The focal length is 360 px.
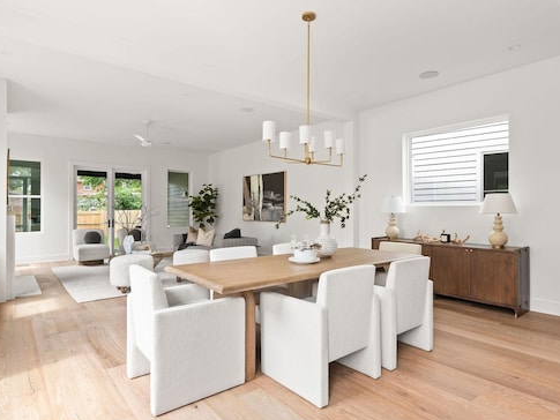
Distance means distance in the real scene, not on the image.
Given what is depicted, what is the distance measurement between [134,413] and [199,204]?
736cm

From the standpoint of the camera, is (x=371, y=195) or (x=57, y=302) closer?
(x=57, y=302)

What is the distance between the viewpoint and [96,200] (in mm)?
8106

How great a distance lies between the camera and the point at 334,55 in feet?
12.5

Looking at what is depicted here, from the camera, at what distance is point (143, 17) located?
3075 mm

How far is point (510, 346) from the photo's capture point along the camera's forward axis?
2.96m

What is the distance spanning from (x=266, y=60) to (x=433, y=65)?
6.06ft

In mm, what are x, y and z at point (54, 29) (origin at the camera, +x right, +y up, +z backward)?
(-1986, 1595, -3190)

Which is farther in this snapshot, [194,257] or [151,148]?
[151,148]

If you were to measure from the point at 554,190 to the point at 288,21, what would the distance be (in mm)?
3217

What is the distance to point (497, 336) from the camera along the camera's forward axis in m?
3.19

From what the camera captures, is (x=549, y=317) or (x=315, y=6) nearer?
(x=315, y=6)

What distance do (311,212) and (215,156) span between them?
6754 mm

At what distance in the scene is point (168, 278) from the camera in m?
5.38

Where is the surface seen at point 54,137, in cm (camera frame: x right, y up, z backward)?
(-465, 149, -748)

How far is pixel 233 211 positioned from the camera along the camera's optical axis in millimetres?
8814

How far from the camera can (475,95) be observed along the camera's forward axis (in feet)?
14.4

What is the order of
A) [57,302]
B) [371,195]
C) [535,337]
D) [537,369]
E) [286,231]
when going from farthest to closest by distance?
[286,231]
[371,195]
[57,302]
[535,337]
[537,369]

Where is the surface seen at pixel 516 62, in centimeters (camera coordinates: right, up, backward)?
(255, 159, -390)

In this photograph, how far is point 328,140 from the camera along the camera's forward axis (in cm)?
322

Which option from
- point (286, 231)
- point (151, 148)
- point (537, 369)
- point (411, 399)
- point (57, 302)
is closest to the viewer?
point (411, 399)

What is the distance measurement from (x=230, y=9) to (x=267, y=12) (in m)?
0.30

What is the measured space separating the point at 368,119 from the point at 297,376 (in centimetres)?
439
